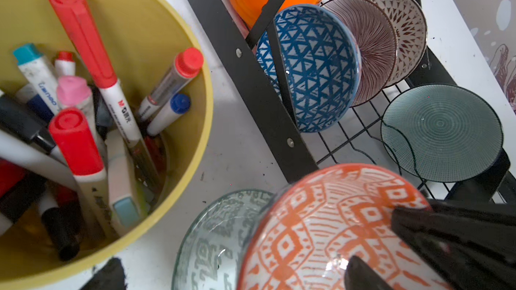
How far does the arm still need to advance before the fingertips are even with the point at pixel [368, 40]?
Answer:
21.5 cm.
the move, not forward, that aims the claw at the lattice bowl at pixel [405, 25]?
Answer:
20.2 cm to the right and 5.7 cm up.
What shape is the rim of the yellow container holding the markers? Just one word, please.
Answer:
Round
what depth is the teal bowl at pixel [439, 132] at
Answer:
30.2 cm.
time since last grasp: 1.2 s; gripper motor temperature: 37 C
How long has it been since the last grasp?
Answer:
It has been 1.2 s since the last grasp.
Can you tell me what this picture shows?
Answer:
A gripper is at a patterned orange-red bowl, with a yellow container of markers on one side and a dark rack of patterned bowls on the other.
how far is the point at pixel [368, 40] off the gripper centerline, left or right?
Answer:
14.9 cm to the right.
